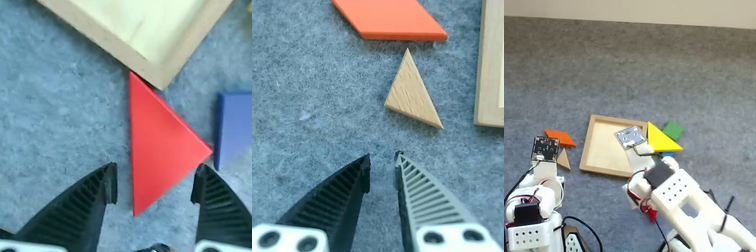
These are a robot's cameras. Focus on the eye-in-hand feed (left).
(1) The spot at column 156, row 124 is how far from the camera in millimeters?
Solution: 149 mm
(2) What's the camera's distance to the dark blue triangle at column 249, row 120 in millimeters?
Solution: 147 mm
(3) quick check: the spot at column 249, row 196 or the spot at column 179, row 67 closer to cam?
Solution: The spot at column 179, row 67
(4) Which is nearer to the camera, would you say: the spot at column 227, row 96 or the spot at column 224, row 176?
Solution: The spot at column 227, row 96
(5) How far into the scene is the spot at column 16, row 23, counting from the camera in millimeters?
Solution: 144 mm
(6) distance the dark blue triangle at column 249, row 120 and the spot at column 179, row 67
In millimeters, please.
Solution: 53 mm
